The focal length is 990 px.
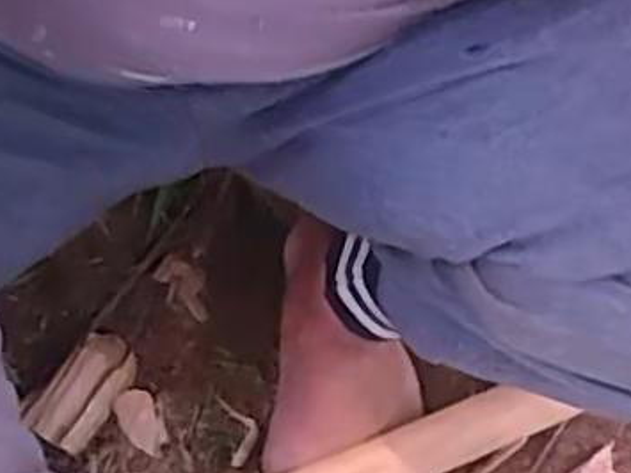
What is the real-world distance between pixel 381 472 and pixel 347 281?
0.116m

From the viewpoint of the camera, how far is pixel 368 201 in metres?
0.403

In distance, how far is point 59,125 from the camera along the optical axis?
44.3cm

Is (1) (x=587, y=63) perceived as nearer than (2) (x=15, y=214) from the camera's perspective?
Yes

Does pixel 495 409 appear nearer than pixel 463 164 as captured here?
No

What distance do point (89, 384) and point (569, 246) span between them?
36.8 centimetres

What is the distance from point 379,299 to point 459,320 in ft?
0.291

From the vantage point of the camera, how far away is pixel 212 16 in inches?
13.24

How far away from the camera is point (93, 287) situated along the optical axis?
62.7cm

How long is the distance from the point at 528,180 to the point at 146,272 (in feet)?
1.203

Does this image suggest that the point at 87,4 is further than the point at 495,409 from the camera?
No

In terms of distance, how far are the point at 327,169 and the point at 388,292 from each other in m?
0.097

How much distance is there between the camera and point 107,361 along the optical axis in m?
0.603

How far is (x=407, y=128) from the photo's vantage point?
0.353 m

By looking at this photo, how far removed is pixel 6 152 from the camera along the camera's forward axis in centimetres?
43.3

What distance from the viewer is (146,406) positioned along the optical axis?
59.6cm

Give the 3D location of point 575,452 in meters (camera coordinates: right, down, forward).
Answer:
(0.159, 0.133, 0.619)

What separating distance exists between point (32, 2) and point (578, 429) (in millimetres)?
434

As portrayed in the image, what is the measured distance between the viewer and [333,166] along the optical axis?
40.6 cm

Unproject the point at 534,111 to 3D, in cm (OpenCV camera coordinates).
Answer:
(6.7, -3.9, 31.0)

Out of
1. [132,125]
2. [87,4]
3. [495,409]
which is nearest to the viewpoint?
[87,4]

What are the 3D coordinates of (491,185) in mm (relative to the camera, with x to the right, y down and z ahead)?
(57, -17, 328)

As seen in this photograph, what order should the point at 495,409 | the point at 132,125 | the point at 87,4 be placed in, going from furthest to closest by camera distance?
the point at 495,409 > the point at 132,125 > the point at 87,4
